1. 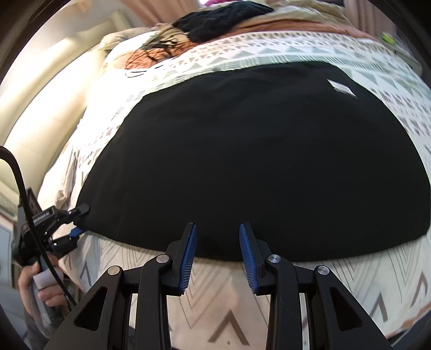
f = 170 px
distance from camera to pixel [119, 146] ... 28.1 centimetres
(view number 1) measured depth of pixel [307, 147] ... 15.6 centimetres
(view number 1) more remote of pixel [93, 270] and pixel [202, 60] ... pixel [202, 60]
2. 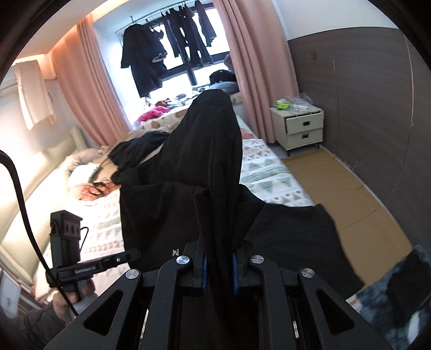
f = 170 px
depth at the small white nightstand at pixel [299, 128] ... 124.3 centimetres
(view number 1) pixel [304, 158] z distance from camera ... 15.1 centimetres
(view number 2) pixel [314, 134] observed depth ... 129.5 centimetres
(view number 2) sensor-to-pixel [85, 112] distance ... 132.8 centimetres
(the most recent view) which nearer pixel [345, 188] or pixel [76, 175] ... pixel [345, 188]
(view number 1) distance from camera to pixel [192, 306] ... 12.3 centimetres
